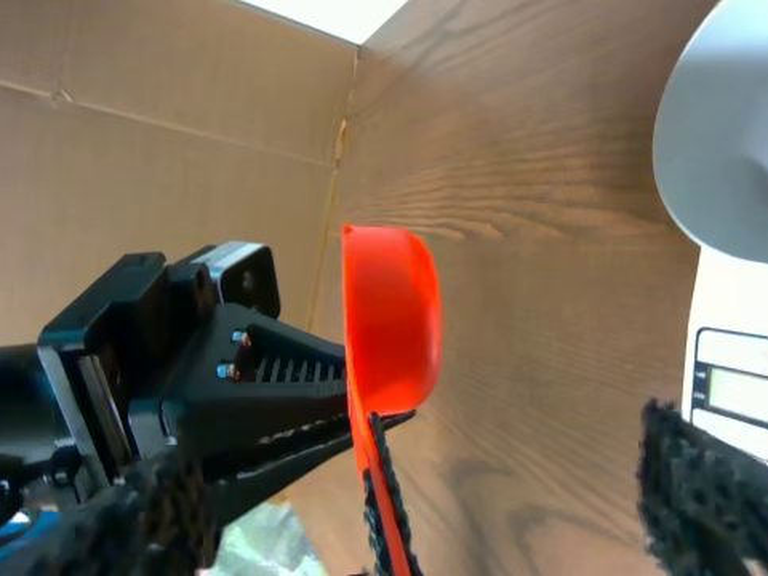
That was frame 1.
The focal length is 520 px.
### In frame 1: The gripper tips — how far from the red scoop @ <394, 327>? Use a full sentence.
The gap from the gripper tips to the red scoop @ <394, 327> is around 5.7 cm.

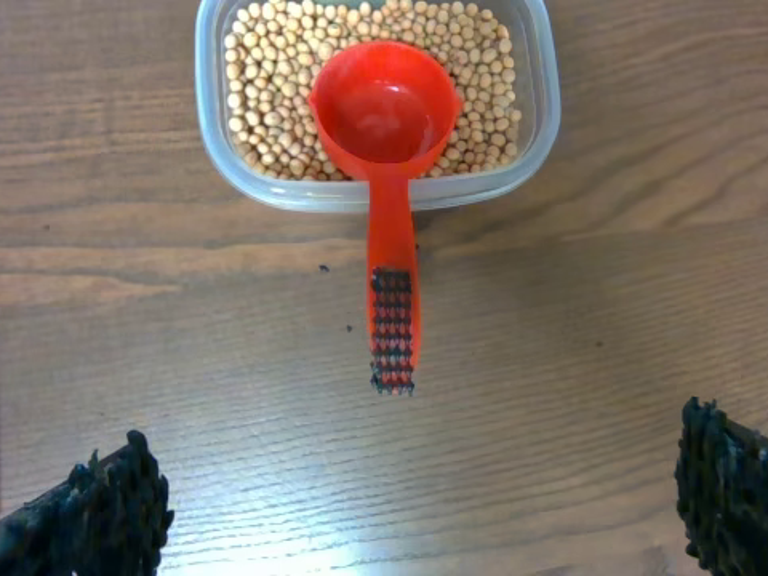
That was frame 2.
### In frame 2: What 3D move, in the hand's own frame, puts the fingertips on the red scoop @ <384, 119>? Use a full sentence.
To touch the red scoop @ <384, 119>, the robot must shift its gripper 1.0 cm to the left, 4.2 cm up and 17.6 cm forward.

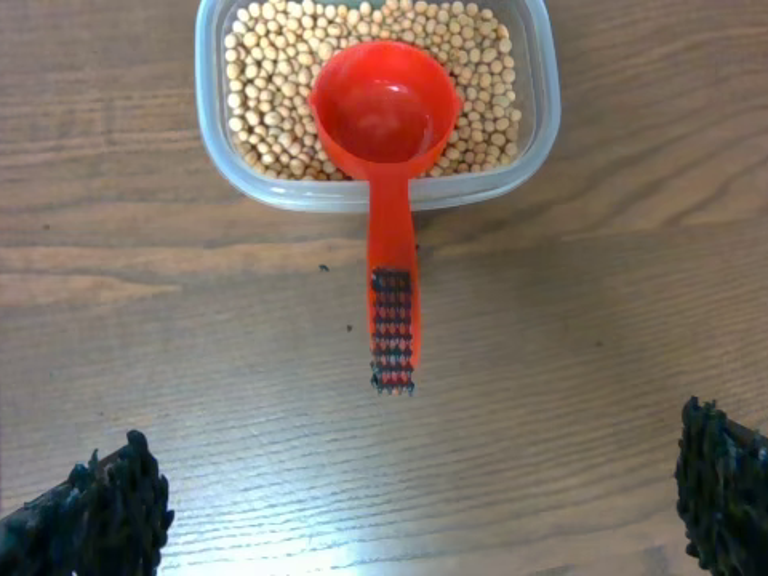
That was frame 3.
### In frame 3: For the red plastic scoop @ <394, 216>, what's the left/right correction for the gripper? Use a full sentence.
Centering the tool tip on the red plastic scoop @ <394, 216> calls for a sideways translation of 0.4 cm to the left.

